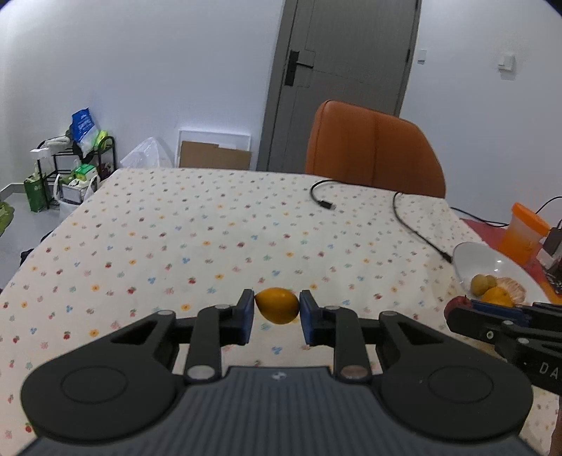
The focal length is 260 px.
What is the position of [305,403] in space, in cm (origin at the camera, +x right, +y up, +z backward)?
(0.6, -3.7, -4.8)

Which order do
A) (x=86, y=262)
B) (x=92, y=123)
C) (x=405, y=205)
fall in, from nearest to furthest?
(x=86, y=262)
(x=405, y=205)
(x=92, y=123)

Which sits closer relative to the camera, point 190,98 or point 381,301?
point 381,301

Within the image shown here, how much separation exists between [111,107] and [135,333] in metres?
1.766

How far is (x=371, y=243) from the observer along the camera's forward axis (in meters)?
0.315

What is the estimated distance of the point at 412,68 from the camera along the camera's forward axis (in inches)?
49.57

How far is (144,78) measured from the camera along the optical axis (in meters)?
1.210

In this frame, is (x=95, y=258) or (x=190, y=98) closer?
(x=95, y=258)

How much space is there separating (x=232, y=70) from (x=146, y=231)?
1.383m

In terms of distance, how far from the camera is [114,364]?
55mm

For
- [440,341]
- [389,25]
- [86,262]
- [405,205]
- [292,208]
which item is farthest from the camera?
[389,25]

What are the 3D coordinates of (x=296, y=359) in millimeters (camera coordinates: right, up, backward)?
(13, -88, -170)

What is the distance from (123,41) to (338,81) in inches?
53.23

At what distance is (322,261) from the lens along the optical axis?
0.270 m

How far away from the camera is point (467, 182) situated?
3.085ft

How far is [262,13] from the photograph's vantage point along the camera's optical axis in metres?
1.088

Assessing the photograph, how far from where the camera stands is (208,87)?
131.0cm

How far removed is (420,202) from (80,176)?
157.2 centimetres

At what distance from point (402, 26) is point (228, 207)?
1739 millimetres

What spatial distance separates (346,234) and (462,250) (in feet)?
0.520

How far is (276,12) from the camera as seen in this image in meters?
1.090

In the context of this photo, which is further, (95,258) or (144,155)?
(144,155)

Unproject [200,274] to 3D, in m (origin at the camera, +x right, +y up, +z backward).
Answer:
(-0.070, -0.036, -0.226)
